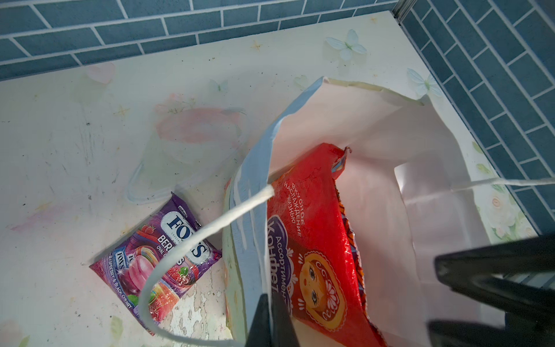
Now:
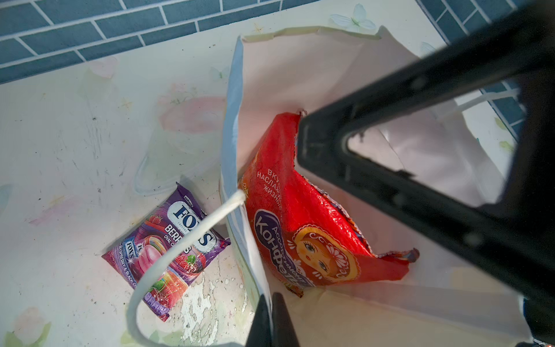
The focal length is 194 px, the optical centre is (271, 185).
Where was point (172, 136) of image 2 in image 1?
[168, 145]
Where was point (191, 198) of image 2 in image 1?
[186, 208]
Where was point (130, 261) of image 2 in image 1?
[120, 272]
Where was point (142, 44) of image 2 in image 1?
[141, 52]
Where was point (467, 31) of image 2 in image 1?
[449, 63]
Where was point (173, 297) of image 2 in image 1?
[164, 310]
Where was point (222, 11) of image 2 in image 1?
[222, 27]
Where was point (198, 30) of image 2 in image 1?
[198, 43]
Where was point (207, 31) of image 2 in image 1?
[206, 44]
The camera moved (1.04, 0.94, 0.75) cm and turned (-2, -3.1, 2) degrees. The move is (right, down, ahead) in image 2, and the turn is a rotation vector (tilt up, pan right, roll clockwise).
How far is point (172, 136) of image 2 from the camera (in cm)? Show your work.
Same point in image 1: (168, 145)
Lens distortion: small
Corrected for the turn = (168, 145) rotated by (2, 3.1, -2) degrees = (179, 142)
Disparity in x = 179 - 172 = 7 px, too small to triangulate
Depth: about 37.4 cm
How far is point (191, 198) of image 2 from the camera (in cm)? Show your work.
Same point in image 1: (186, 208)
Lens distortion: small
Corrected for the turn = (186, 208) rotated by (2, 3.1, -2) degrees = (199, 203)
Disparity in x = 199 - 191 = 8 px, too small to triangulate
Depth: about 33.8 cm
